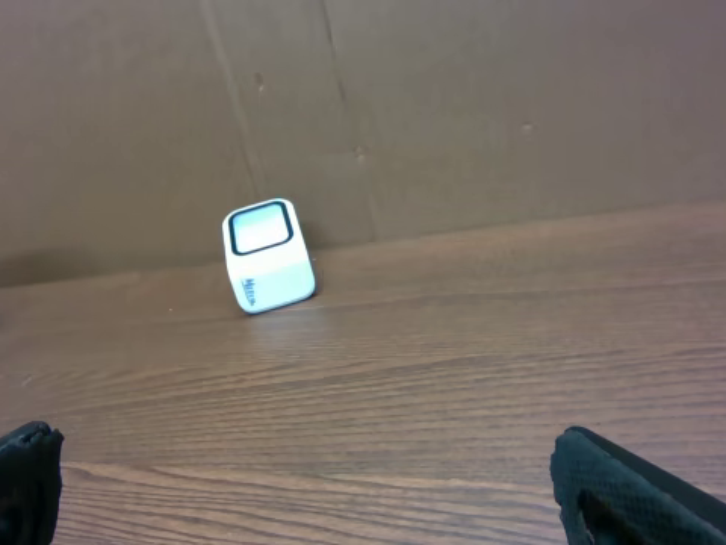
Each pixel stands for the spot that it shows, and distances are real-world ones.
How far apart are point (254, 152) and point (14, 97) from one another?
1.249 ft

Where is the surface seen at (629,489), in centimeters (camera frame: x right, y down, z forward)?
(4.0, 3.2, 7.7)

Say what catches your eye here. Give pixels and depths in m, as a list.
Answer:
- cardboard wall (445, 106): 0.564 m
- scanner (269, 256): 0.527 m

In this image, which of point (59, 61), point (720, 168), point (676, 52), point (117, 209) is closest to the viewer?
point (676, 52)

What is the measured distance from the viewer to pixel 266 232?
0.56 m

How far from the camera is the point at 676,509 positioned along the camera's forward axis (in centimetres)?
6.8

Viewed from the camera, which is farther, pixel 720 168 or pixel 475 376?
pixel 720 168

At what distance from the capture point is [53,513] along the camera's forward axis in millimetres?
88

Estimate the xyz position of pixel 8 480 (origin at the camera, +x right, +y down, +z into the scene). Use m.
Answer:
(-0.057, 0.034, 0.074)

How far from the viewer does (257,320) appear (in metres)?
0.53

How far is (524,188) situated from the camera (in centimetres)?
59.4

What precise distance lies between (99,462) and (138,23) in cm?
50.8

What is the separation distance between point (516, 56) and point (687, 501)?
0.54m

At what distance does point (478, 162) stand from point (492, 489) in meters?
0.40

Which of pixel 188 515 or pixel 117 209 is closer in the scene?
pixel 188 515

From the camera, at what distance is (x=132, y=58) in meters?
0.60

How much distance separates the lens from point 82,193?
726 millimetres

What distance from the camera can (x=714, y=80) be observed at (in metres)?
0.51
